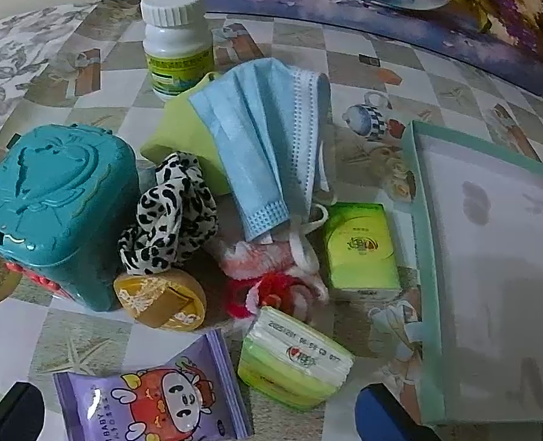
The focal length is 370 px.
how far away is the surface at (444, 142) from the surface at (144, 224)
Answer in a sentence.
The actual distance between the surface at (144, 224) and the surface at (444, 142) is close to 0.278 metres.

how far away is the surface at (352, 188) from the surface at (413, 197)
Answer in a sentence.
The actual distance between the surface at (413, 197) and the surface at (352, 188) is close to 0.049 metres.

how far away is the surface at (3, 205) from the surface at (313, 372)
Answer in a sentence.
The actual distance between the surface at (313, 372) and the surface at (3, 205) is close to 0.173 metres.

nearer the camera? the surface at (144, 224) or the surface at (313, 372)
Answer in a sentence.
Between the surface at (144, 224) and the surface at (313, 372), the lens is nearest to the surface at (313, 372).

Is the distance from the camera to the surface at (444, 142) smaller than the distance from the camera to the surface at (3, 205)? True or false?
false

